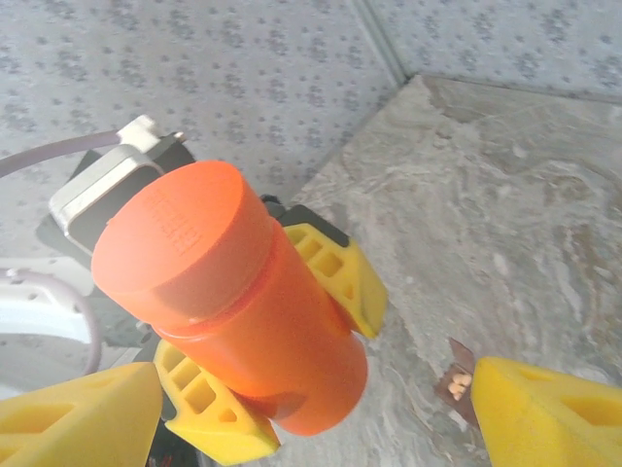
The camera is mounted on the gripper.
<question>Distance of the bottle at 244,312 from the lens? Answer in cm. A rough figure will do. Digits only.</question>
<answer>10</answer>
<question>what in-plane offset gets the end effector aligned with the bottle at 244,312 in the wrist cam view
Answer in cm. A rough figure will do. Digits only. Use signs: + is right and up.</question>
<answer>[-2, 1]</answer>
